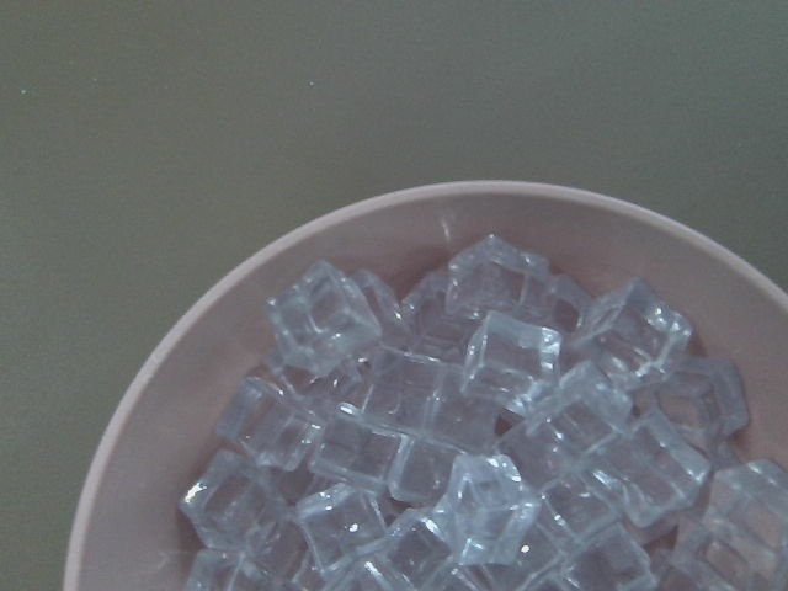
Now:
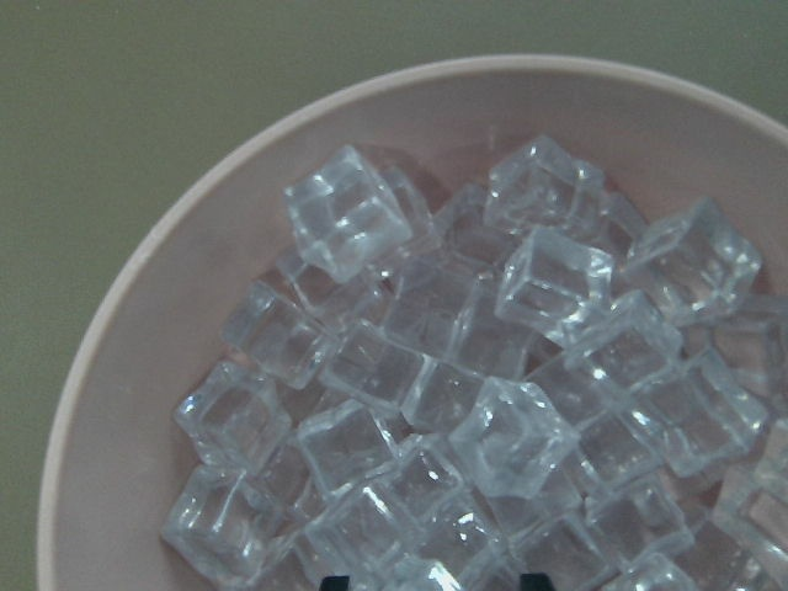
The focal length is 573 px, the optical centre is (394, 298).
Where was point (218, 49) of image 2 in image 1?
[243, 129]
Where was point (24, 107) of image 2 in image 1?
[60, 173]
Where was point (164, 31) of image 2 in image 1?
[194, 109]
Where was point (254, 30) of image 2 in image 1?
[277, 113]
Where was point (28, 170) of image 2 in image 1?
[61, 232]
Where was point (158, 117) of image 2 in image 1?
[184, 189]
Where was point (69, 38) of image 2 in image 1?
[106, 111]
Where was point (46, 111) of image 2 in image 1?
[80, 177]
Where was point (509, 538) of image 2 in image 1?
out of view
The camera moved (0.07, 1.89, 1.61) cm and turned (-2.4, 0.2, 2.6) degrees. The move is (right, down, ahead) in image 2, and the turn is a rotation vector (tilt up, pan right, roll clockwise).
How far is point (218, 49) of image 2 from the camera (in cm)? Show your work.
Match in image 1: (243, 129)
Lens distortion: small
With the camera's turn undone = (243, 129) rotated by (2.4, -0.2, -2.6) degrees = (231, 110)
Parallax in y = 110 - 49 = 61 px
Pixels from centre = 110 - 298 = -188 px
Depth = (focal length * move down - pixels from centre * move ahead) / parallax = (573 * 1.89 - (-188) * 1.61) / 61 = (1082.97 - (-302.68)) / 61 = 1385.65 / 61 = 22.7 cm
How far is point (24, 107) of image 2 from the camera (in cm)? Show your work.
Match in image 1: (60, 173)
Lens distortion: small
With the camera's turn undone = (60, 173) rotated by (2.4, -0.2, -2.6) degrees = (48, 163)
Parallax in y = 163 - 107 = 56 px
Pixels from centre = 163 - 298 = -135 px
Depth = (focal length * move down - pixels from centre * move ahead) / parallax = (573 * 1.89 - (-135) * 1.61) / 56 = (1082.97 - (-217.35)) / 56 = 1300.32 / 56 = 23.2 cm
